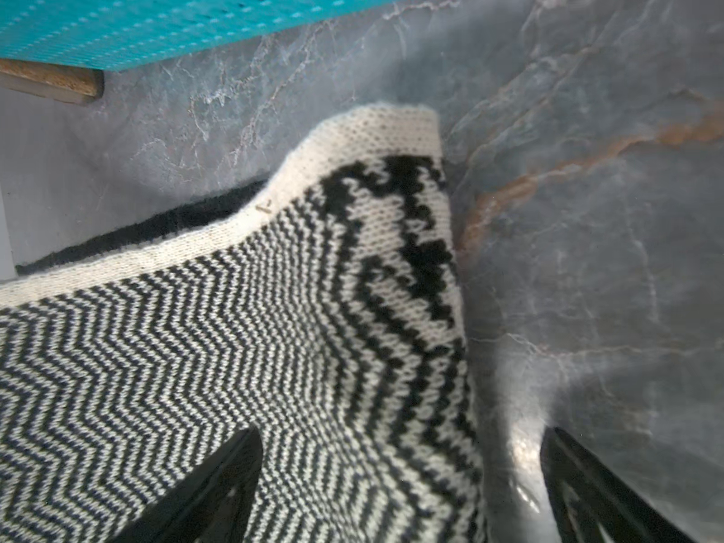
Check whether the cloth @ <282, 319> lies right of the TCP. no
Moving forward 2 in along where it's aimed, does the hand stay short of the turquoise basket @ <104, 35>? yes
how much further forward from the fingertips to the cloth @ <282, 319>
(Unit: inches) around 2.1 in
Where do I need to move, side to side and up and down, to be pointing at the turquoise basket @ <104, 35>? (Unit: inches) left by 5.5 in; up by 4.6 in
